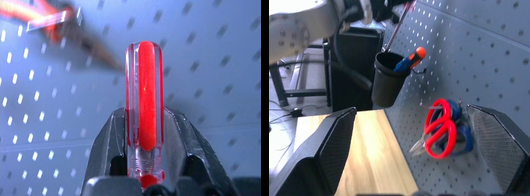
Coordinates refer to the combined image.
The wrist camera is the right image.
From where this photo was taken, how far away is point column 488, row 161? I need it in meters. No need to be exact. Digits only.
0.08
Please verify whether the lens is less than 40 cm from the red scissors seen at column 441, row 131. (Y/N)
Y.
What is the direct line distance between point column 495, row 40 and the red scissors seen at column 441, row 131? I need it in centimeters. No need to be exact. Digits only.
14
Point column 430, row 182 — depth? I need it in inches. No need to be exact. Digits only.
14
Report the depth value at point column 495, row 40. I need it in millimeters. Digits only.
203
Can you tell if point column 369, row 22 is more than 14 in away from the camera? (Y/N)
N.
